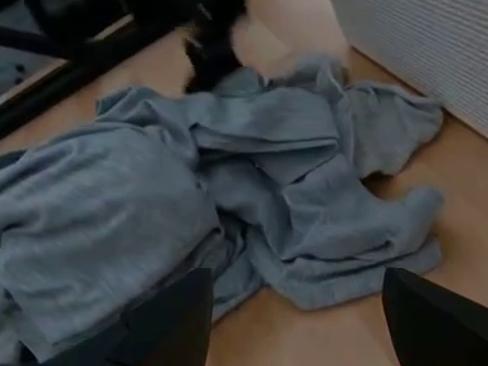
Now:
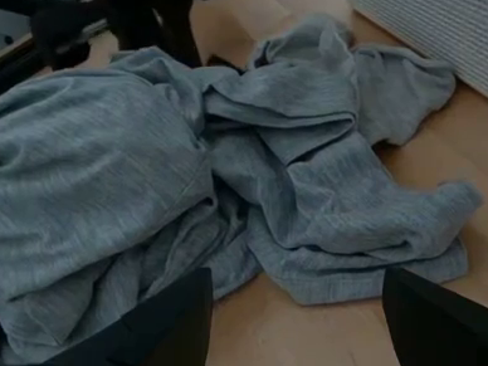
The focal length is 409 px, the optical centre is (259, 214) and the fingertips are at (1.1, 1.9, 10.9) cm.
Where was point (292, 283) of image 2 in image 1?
[294, 291]
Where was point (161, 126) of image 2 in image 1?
[165, 174]
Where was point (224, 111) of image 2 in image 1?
[215, 143]
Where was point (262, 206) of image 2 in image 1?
[262, 226]
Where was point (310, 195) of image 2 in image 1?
[304, 213]
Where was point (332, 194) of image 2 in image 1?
[323, 210]
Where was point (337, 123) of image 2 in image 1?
[324, 148]
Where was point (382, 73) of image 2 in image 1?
[376, 109]
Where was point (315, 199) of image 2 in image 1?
[308, 216]
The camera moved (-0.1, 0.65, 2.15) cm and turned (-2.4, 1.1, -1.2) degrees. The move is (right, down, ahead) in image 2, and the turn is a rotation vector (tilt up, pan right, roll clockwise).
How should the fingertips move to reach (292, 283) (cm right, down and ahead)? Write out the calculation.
In image 1: (294, 291)
Lens distortion: small
Without the rotation = (294, 291) rotated by (2.4, -1.1, 1.2) degrees = (284, 274)
Disparity in y = 274 - 283 = -9 px, too small to triangulate
Estimated depth ≈ 20.6 cm
Right of the camera = (x - centre x) * depth / focal length = (292 - 259) * 20.6 / 409 = 1.7 cm
Down from the camera = (y - centre y) * depth / focal length = (283 - 214) * 20.6 / 409 = 3.5 cm
From the fingertips = (right, down, depth) - fingertips = (1.7, 3.5, 20.6) - (1.1, 1.9, 10.9) = (0.6, 1.6, 9.7) cm
Is that point where the fingertips would close? no
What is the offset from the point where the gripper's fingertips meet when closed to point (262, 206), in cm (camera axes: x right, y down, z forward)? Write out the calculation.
In image 1: (262, 226)
Lens distortion: small
Without the rotation = (262, 226) rotated by (2.4, -1.1, 1.2) degrees = (254, 209)
Disparity in x = 254 - 262 = -8 px, too small to triangulate
Estimated depth ≈ 21.3 cm
Right of the camera = (x - centre x) * depth / focal length = (262 - 259) * 21.3 / 409 = 0.2 cm
Down from the camera = (y - centre y) * depth / focal length = (206 - 214) * 21.3 / 409 = -0.4 cm
From the fingertips = (right, down, depth) - fingertips = (0.2, -0.4, 21.3) - (1.1, 1.9, 10.9) = (-0.9, -2.3, 10.4) cm
Is that point where the fingertips would close? no
